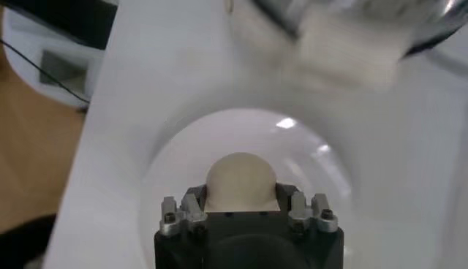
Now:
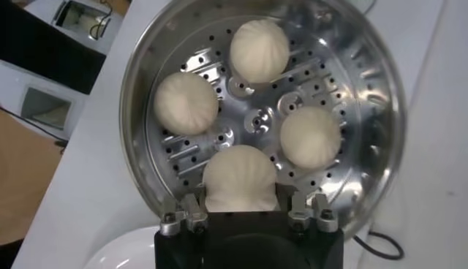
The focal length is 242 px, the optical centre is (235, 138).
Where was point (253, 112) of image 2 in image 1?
out of view
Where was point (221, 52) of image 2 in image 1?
out of view
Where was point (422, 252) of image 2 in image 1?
out of view
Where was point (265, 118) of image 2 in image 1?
out of view
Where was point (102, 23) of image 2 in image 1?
out of view
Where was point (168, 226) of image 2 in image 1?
on the gripper
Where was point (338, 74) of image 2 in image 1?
out of view
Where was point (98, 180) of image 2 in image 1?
[149, 74]
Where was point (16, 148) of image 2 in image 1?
[37, 123]
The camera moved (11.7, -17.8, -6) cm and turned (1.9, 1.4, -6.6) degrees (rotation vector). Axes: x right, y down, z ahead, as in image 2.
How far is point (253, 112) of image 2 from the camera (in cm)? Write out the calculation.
Match in image 1: out of view, so can't triangulate
Estimated depth ≈ 30.7 cm
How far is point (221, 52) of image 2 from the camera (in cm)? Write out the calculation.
Match in image 1: out of view, so can't triangulate
Estimated depth ≈ 31.1 cm
